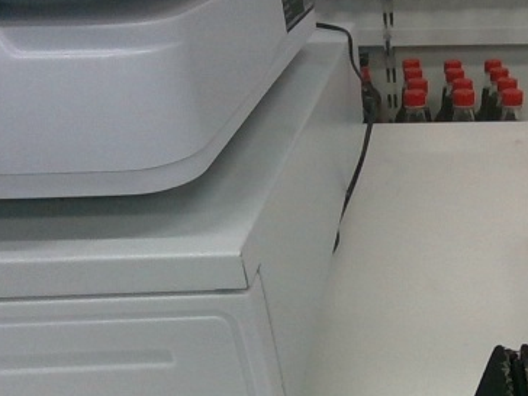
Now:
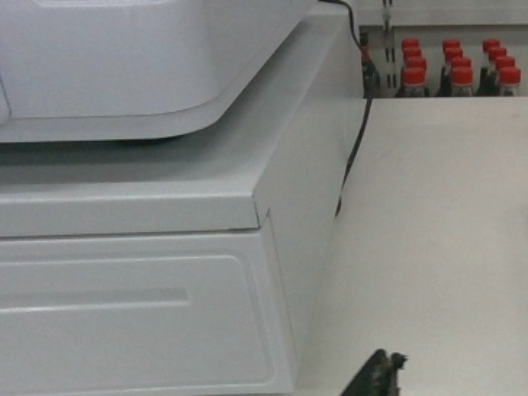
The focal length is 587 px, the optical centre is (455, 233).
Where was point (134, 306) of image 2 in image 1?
[114, 369]
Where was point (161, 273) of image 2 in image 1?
[143, 335]
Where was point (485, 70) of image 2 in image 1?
[486, 90]
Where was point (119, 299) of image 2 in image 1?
[99, 361]
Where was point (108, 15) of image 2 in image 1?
[84, 66]
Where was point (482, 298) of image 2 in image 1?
[485, 342]
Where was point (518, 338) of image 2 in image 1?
hidden
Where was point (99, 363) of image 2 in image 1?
out of view
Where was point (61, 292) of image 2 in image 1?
[36, 354]
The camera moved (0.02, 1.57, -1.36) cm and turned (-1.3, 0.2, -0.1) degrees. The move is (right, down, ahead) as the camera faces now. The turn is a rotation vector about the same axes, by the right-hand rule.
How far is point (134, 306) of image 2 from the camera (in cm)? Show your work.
In image 1: (114, 369)
Lens distortion: small
Corrected for the turn = (114, 369) rotated by (1.3, -0.2, 0.1) degrees = (113, 355)
Shift in y = 355 - 306 = 49 px
Pixels from centre = 355 - 233 = 122 px
Depth = (focal length × move down - pixels from centre × move ahead) / shift = (587 × 1.57 - 122 × (-1.36)) / 49 = (921.59 - (-165.92)) / 49 = 1087.51 / 49 = 22.2 cm
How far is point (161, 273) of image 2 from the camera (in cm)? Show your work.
In image 1: (143, 335)
Lens distortion: small
Corrected for the turn = (143, 335) rotated by (1.3, -0.2, 0.1) degrees = (141, 321)
Shift in y = 321 - 273 = 48 px
Pixels from centre = 321 - 233 = 88 px
Depth = (focal length × move down - pixels from centre × move ahead) / shift = (587 × 1.57 - 88 × (-1.36)) / 48 = (921.59 - (-119.68)) / 48 = 1041.27 / 48 = 21.7 cm
